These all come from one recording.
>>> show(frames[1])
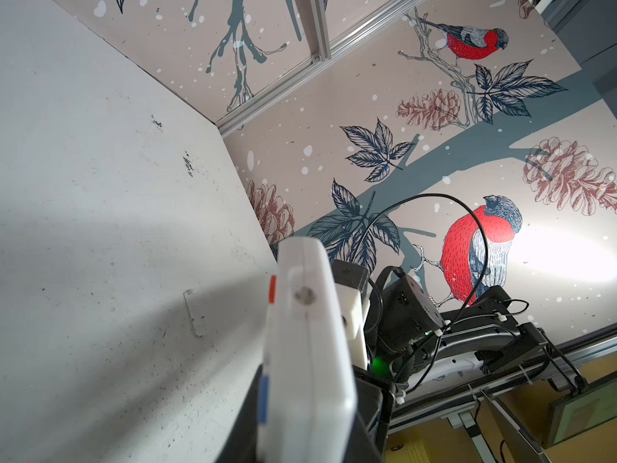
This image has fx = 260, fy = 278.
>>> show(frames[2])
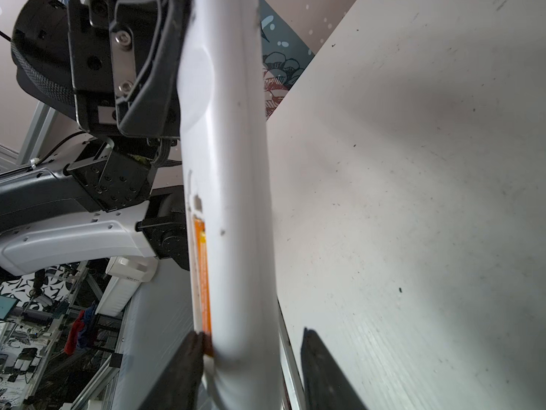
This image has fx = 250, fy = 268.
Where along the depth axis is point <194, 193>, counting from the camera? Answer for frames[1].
20.3 inches

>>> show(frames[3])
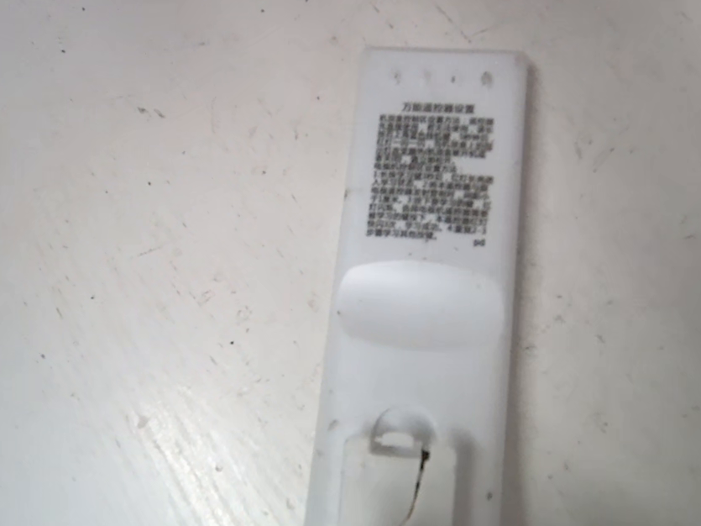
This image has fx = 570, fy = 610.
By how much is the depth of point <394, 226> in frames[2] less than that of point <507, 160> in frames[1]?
19.2 inches

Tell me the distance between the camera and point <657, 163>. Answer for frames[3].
6.3 inches

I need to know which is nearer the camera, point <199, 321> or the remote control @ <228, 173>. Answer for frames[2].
the remote control @ <228, 173>

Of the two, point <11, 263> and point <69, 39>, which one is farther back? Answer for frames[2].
point <11, 263>

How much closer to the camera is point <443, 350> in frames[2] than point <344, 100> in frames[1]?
25.4 inches

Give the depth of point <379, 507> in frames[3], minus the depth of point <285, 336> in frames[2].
-5.5 inches

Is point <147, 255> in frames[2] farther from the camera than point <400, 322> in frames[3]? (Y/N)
Y

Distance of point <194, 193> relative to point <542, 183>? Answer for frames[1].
33.8 inches

